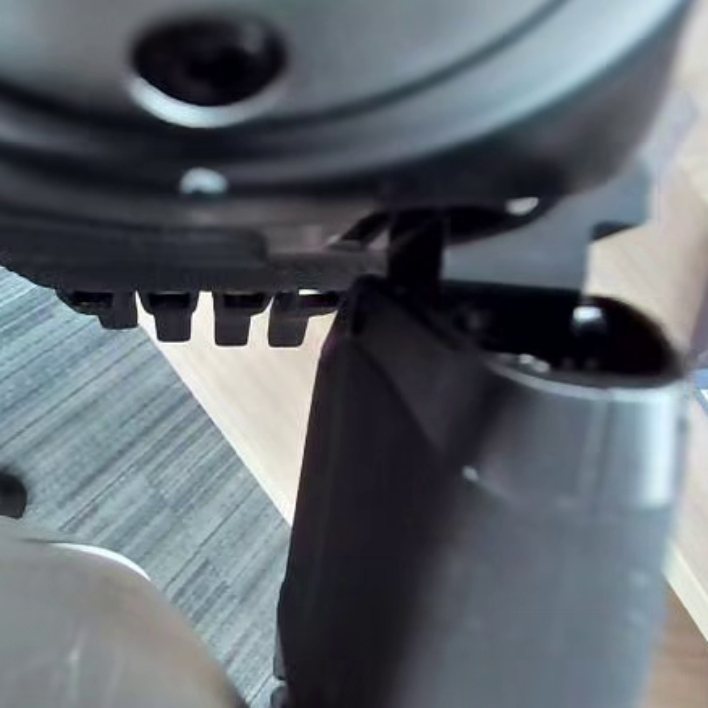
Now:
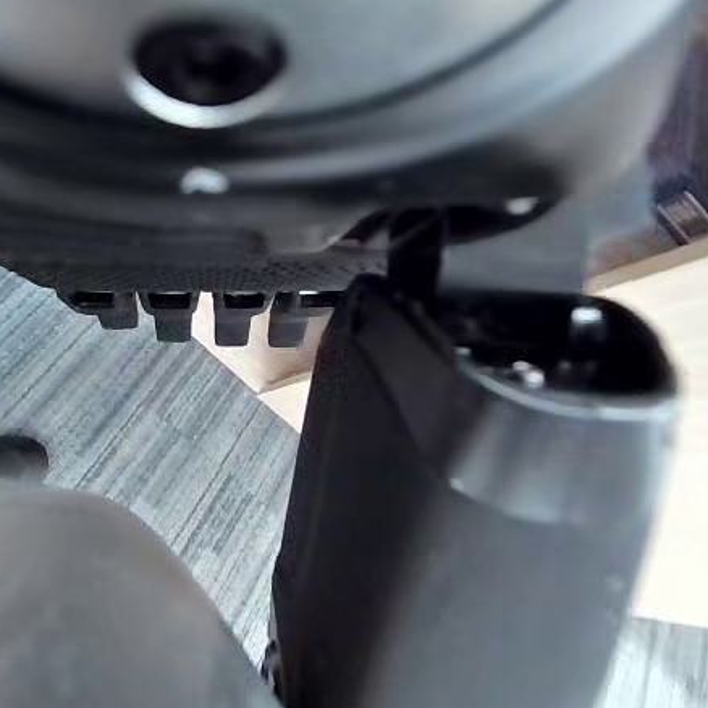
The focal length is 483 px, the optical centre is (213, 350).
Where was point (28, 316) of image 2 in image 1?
[43, 352]
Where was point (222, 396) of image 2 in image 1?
[217, 472]
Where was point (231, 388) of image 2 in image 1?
[228, 466]
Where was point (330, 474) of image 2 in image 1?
on the gripper
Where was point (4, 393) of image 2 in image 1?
[0, 426]
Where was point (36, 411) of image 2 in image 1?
[27, 451]
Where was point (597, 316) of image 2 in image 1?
on the gripper
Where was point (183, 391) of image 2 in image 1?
[179, 460]
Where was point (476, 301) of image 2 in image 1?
on the gripper
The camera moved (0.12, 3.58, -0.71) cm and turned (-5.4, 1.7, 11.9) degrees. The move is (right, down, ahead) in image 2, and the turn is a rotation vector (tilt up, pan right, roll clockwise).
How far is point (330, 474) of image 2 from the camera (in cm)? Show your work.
Match in image 1: it moves with the camera, so can't triangulate
Depth ≈ 6.0 cm
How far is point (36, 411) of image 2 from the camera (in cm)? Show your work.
Match in image 1: (27, 451)
Lens distortion: small
With the camera's turn undone = (27, 451) rotated by (5.4, -1.7, -11.9) degrees = (34, 443)
Parallax in y = 443 − 411 = 32 px
Pixels from centre = 443 − 350 = 93 px
Depth = (focal length × move down − pixels from centre × move ahead) / parallax = (483 × 3.58 − 93 × (-0.71)) / 32 = (1729.14 − (-66.03)) / 32 = 1795.17 / 32 = 56.1 cm
